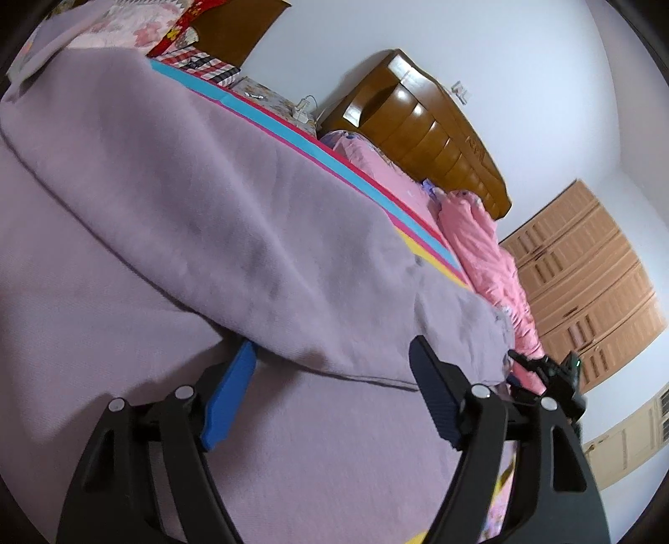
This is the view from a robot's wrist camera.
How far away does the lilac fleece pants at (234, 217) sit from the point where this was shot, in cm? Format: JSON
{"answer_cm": 11.7}

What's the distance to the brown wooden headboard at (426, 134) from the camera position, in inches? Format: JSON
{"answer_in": 51.1}

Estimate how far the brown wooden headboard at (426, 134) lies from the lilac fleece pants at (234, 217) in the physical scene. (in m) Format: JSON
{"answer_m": 1.553}

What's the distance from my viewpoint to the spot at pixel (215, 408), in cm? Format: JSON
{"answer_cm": 6.6}

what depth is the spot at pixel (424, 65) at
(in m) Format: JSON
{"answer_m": 1.054}

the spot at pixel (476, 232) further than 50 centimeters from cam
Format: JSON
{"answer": true}

